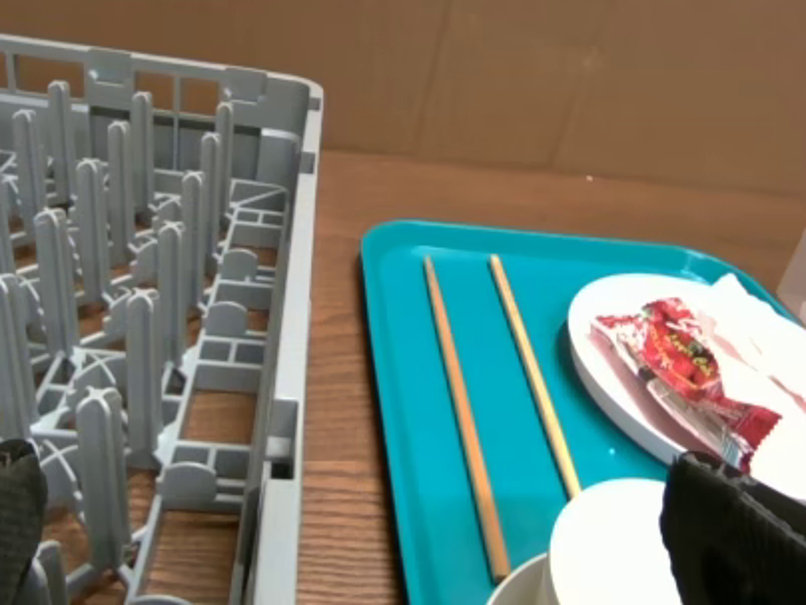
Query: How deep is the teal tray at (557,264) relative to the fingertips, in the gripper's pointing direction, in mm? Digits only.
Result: 362
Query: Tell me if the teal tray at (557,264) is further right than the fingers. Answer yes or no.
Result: Yes
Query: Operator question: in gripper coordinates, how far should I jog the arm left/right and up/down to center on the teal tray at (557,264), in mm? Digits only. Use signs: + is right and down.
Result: (150, 154)
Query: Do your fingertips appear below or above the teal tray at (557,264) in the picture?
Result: Below
